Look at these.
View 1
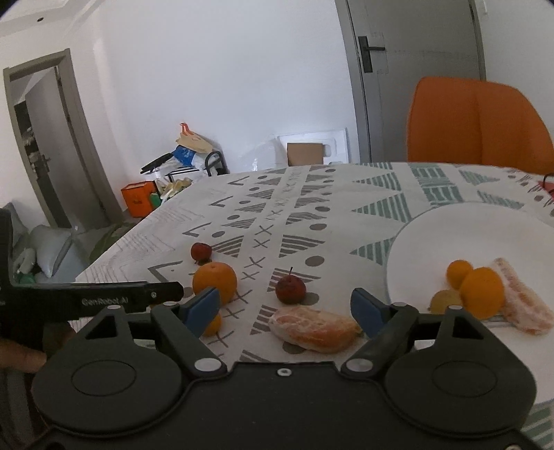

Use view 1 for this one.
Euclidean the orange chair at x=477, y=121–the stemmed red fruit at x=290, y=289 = 68.3 centimetres
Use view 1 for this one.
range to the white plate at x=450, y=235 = 20.0 centimetres
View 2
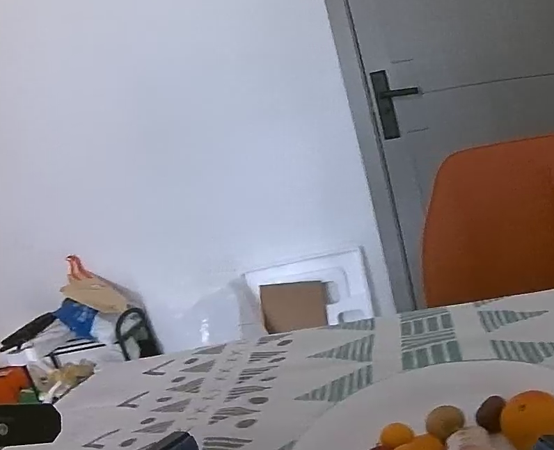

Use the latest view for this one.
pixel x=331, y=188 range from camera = 177.1 centimetres
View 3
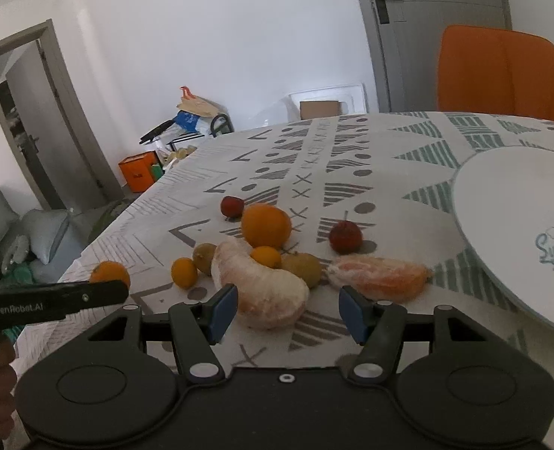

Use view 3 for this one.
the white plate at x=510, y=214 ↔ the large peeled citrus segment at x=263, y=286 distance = 19.7 centimetres
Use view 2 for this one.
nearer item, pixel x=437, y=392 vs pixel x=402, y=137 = pixel x=437, y=392
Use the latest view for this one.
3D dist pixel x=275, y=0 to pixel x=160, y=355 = 170.9 centimetres
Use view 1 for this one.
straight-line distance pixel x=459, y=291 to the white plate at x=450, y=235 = 6.8 centimetres
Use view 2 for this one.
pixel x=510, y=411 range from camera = 28.3 centimetres
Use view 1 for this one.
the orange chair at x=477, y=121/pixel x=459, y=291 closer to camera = pixel x=459, y=291
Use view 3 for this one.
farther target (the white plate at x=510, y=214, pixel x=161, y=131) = pixel x=161, y=131
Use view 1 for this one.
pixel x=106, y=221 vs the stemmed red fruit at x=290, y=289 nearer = the stemmed red fruit at x=290, y=289
